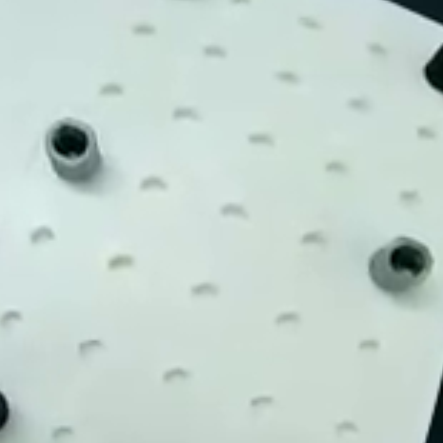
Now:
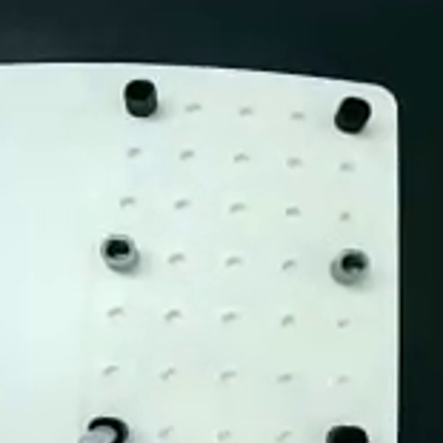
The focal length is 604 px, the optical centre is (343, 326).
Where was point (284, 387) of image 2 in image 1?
[257, 414]
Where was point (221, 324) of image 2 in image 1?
[189, 295]
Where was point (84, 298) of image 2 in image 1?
[7, 203]
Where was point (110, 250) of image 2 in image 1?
[61, 142]
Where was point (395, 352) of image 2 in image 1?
[431, 407]
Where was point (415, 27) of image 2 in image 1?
out of view
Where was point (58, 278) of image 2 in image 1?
out of view
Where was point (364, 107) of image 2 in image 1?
out of view
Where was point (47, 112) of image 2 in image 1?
out of view
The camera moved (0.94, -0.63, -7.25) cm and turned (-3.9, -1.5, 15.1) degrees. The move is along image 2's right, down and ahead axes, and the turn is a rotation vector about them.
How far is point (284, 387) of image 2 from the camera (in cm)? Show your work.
In image 1: (257, 414)
Lens distortion: small
With the camera's turn undone = (257, 414) rotated by (3.9, 1.5, -15.1) degrees = (294, 390)
Shift in x = 294 − 284 = 10 px
Pixels from centre = 294 − 343 = -49 px
Depth = (focal length × move right − pixels from centre × move ahead) / shift = (604 × 0.94 − (-49) × (-7.25)) / 10 = (567.76 − 355.25) / 10 = 212.51 / 10 = 21.3 cm
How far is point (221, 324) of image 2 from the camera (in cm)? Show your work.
In image 1: (189, 295)
Lens distortion: small
With the camera's turn undone = (189, 295) rotated by (3.9, 1.5, -15.1) degrees = (197, 294)
Shift in y = 294 − 324 = -30 px
Pixels from centre = 294 − 326 = -32 px
Depth = (focal length × move down − pixels from centre × move ahead) / shift = (604 × (-0.63) − (-32) × (-7.25)) / (-30) = (-380.52 − 232) / (-30) = -612.52 / (-30) = 20.4 cm
